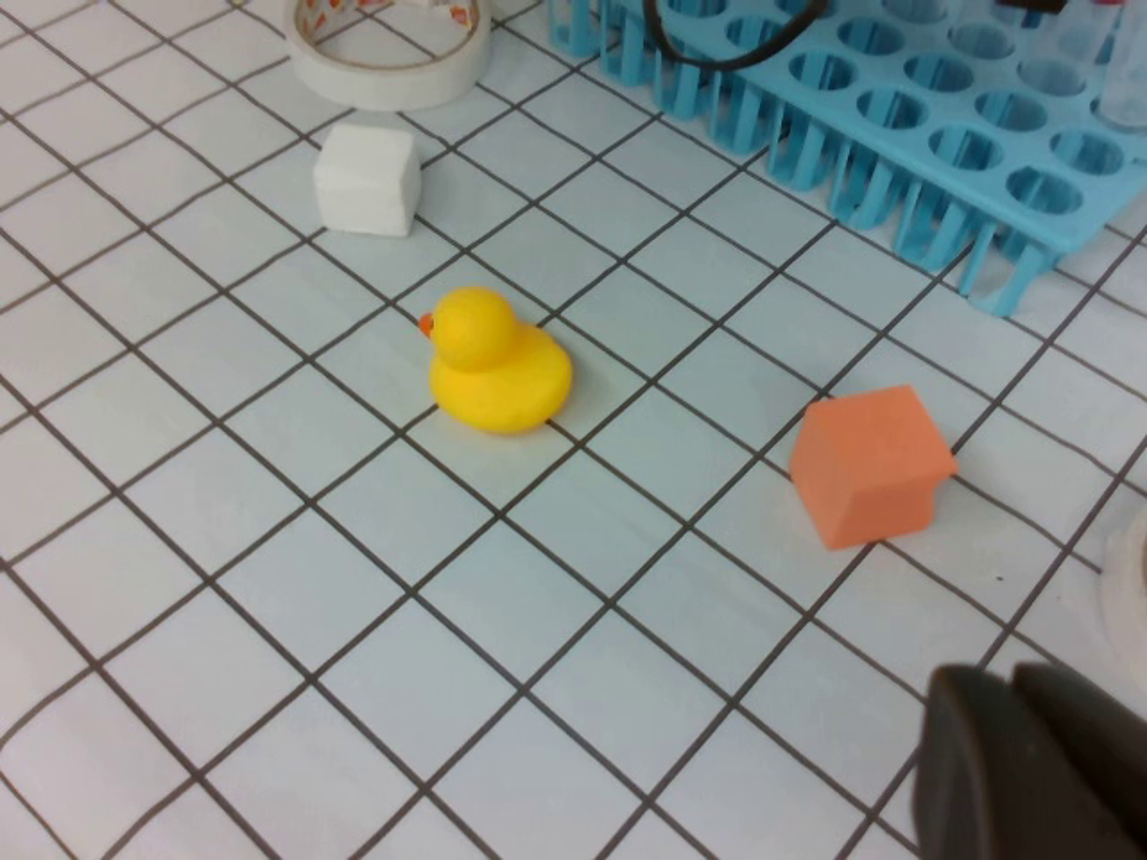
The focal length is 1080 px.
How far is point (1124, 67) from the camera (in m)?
0.41
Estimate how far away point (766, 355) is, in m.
0.41
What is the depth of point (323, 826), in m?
0.30
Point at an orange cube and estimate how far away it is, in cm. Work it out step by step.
Location: (870, 464)
Opposite edges: (794, 485), (947, 446)
Size in pixels = √((947 − 794)² + (485 − 446)²) = 158 px
Actual size ≈ 5.0 cm
Distance = focal length × actual size ÷ size in pixels = 1080 × 5.0 ÷ 158 = 34.2 cm
